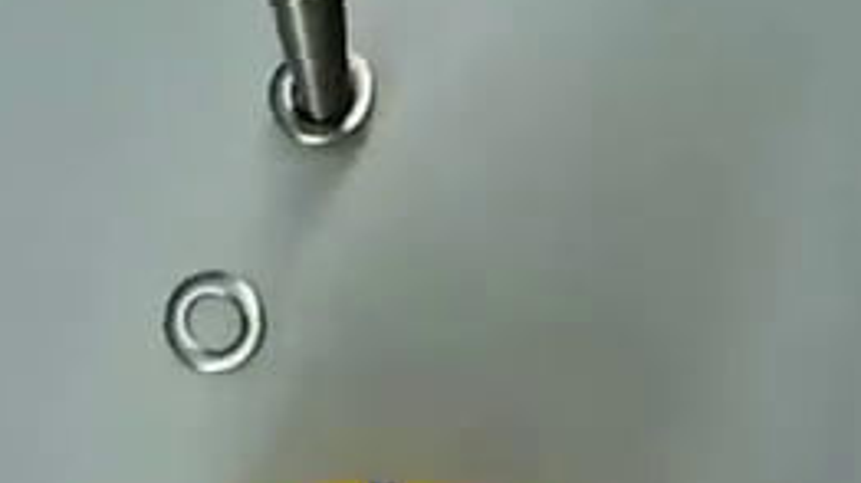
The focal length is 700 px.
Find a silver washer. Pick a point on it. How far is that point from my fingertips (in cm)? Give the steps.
Where the fingertips would meet: pixel (357, 447), depth: about 12.4 cm
Silver washer: pixel (215, 287), depth: about 13.2 cm
Ahead = object depth - fingertip depth = 13.2 - 12.4 = 0.8 cm
Right of the fingertips: about -2.8 cm
Down from the fingertips: about -2.9 cm
Total distance = sqrt(ahead^2 + right^2 + down^2) = sqrt(0.8^2 + (-2.8)^2 + (-2.9)^2) = 4.1 cm
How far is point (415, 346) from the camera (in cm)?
13.0
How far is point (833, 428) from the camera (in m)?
0.125
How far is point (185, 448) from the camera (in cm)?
12.6
